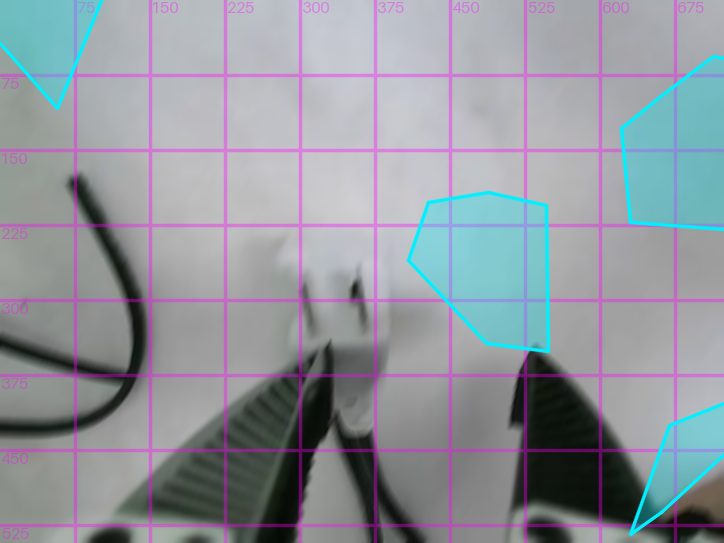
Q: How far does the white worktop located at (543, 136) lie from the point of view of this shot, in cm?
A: Close to 12.6 cm.
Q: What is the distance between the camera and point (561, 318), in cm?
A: Around 14.9 cm.
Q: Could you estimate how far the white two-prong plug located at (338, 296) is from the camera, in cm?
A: It's 13.8 cm away.
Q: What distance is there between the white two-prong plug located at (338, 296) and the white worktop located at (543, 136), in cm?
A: Looks like 6.6 cm.
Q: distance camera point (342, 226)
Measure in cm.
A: 13.9 cm or so.
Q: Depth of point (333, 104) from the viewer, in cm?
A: Approximately 12.5 cm.
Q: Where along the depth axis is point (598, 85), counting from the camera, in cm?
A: 12.0 cm from the camera.
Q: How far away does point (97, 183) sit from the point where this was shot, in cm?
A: Somewhere near 13.6 cm.
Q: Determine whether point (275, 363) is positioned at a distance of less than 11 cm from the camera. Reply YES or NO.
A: NO
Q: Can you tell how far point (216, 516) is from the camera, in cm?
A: 7.9 cm, roughly.
